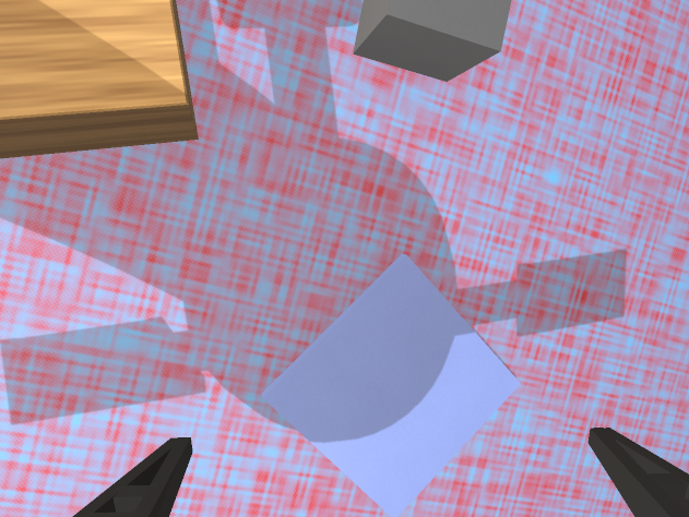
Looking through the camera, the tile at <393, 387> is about 154 millimetres away.
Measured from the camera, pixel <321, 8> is 142 millimetres away.
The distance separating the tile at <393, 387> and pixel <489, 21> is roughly 105 millimetres.
